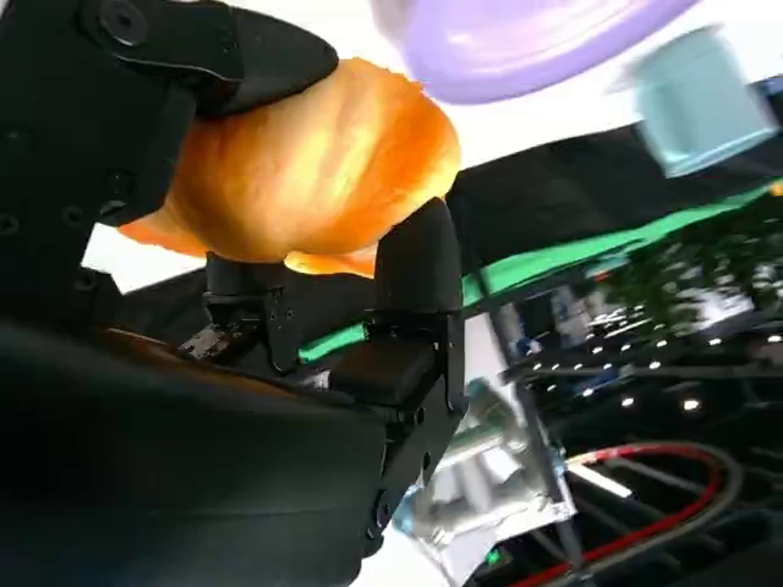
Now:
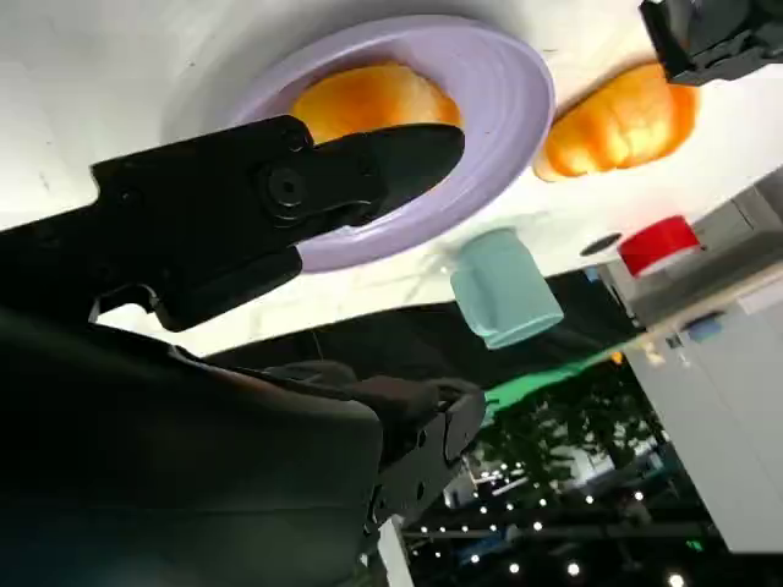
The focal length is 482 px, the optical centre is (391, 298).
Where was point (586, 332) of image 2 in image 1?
[759, 157]
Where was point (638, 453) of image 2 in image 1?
[781, 295]
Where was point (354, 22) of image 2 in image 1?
out of view
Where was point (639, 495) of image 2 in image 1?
[775, 338]
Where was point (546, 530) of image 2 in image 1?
[664, 369]
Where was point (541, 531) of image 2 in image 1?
[658, 370]
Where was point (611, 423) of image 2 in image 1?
[752, 264]
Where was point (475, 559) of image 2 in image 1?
[587, 393]
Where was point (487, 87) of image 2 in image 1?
out of view
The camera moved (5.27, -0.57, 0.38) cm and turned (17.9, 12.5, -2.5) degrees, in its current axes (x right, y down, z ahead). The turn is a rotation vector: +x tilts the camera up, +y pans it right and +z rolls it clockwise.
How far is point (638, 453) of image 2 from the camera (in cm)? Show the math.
In image 1: (781, 295)
Lens distortion: small
Without the rotation = (781, 295) rotated by (-17.9, -12.5, 2.5) degrees = (641, 454)
Disparity in x = 641 − 638 = 3 px, too small to triangulate
Estimated depth ≈ 382.9 cm
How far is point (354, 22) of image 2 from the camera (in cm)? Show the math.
In image 1: out of view, so can't triangulate
Estimated depth ≈ 18.9 cm
